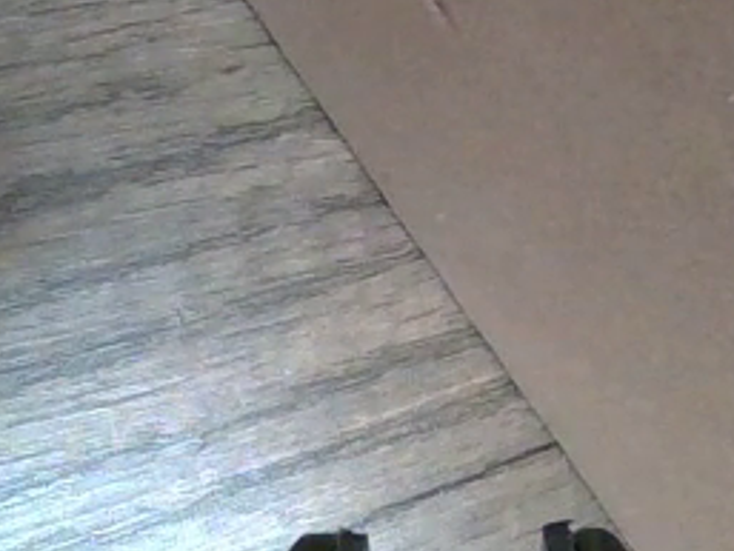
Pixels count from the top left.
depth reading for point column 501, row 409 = 0.18 m
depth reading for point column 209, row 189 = 0.15 m
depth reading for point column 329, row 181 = 0.16 m
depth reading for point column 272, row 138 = 0.15 m
